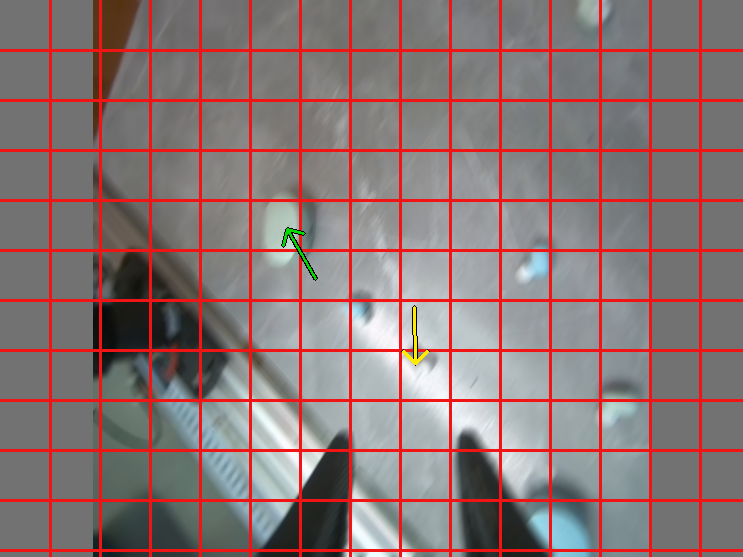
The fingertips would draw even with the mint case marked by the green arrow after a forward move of two hundred six millimetres.
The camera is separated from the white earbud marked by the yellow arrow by two hundred fifty-eight millimetres.
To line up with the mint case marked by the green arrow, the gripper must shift left.
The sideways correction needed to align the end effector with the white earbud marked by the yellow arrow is eleven millimetres right.
